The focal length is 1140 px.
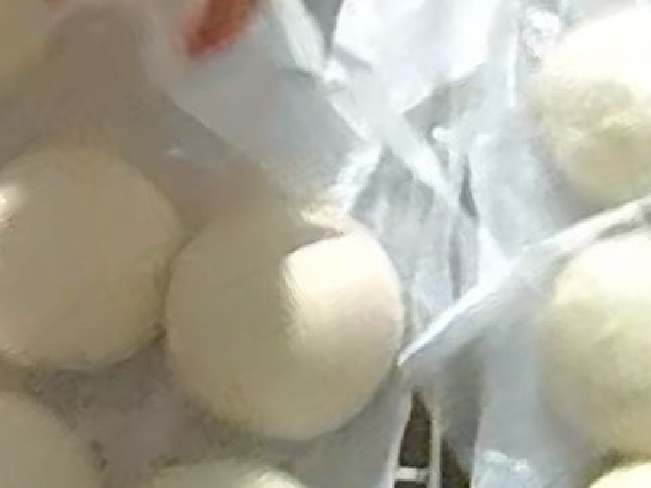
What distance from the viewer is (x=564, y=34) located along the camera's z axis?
1.527ft

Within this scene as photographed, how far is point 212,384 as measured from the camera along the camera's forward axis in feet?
1.476

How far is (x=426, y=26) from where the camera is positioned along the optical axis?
19.59 inches

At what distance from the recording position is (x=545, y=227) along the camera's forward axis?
0.460 meters

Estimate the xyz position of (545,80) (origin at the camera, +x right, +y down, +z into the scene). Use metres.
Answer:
(0.091, -0.068, 0.469)

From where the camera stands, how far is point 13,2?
0.421 metres

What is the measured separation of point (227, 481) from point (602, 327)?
5.84 inches

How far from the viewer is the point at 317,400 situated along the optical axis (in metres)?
0.429

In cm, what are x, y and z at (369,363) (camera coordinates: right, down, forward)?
(1.6, 4.2, 41.9)

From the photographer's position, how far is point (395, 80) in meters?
0.484

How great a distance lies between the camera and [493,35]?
482 mm

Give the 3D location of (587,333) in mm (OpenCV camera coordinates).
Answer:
(98, 32, 434)

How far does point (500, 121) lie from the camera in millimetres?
478
